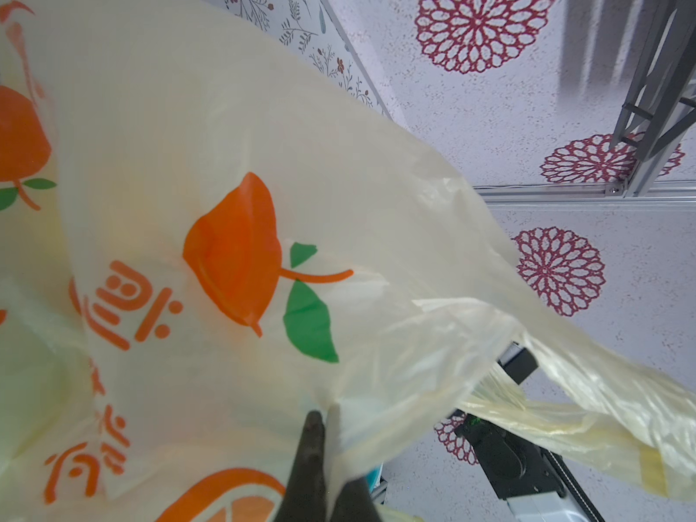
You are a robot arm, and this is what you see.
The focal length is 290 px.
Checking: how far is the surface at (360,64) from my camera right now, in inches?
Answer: around 17.7 in
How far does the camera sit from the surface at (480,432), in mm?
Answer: around 291 mm
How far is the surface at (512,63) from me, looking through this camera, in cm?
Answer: around 46.5 cm
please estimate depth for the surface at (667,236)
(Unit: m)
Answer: around 0.620 m
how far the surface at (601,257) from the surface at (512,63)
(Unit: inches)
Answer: around 18.0 in
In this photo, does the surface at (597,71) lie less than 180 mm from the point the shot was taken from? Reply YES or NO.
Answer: NO
